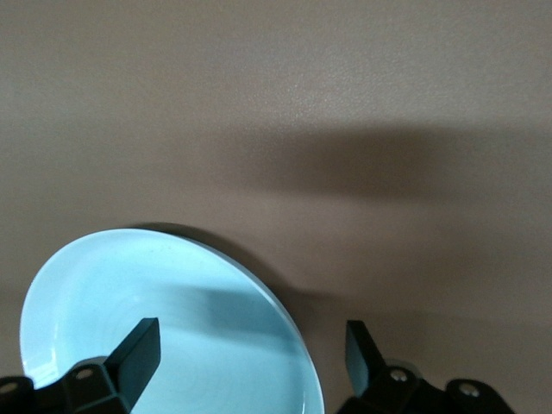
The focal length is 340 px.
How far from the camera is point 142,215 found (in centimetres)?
18.4

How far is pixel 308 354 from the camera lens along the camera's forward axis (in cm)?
16.2

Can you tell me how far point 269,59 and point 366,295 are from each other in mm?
118

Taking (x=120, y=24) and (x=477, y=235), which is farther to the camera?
(x=120, y=24)

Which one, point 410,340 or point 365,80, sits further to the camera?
point 410,340

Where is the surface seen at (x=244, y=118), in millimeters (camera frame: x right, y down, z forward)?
(-16, -42, 157)

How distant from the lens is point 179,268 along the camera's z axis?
181 mm

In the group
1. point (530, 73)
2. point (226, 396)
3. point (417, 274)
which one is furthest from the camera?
point (226, 396)

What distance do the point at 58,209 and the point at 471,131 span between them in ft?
0.729

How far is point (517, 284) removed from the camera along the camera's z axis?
0.142m

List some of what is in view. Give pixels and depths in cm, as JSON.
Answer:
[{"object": "plate", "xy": [165, 320], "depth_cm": 19.3}]

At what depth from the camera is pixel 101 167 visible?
18.4cm

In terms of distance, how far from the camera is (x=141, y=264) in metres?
0.186

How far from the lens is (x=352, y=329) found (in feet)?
0.451

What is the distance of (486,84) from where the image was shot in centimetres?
12.9

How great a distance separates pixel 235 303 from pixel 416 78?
137 mm

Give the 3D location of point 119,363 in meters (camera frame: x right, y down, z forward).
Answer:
(-0.055, 0.054, 0.115)

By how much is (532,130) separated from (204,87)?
14.0 cm
